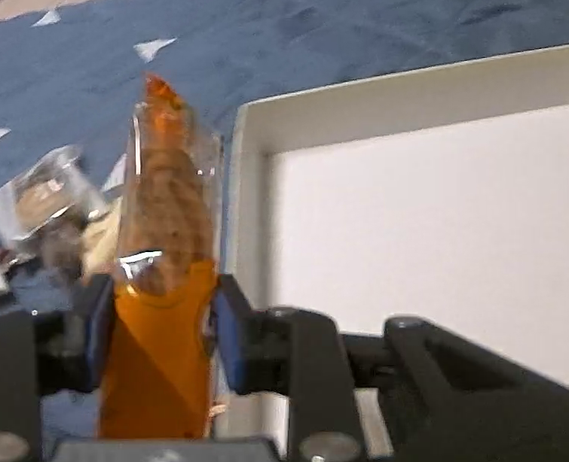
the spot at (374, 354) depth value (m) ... 0.09
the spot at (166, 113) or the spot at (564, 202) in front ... spot at (166, 113)
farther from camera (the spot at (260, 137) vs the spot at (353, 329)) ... spot at (260, 137)
